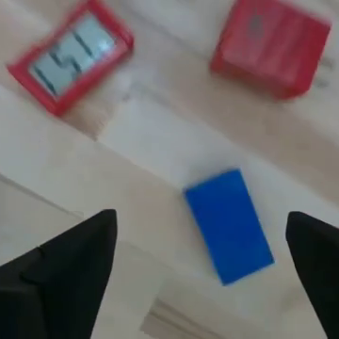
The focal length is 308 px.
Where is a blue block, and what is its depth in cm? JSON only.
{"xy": [230, 226], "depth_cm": 17.3}
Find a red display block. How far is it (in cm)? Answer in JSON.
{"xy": [72, 57], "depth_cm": 16.0}
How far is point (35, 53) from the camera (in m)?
0.158
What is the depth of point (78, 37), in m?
0.161
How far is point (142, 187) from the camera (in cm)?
18.1
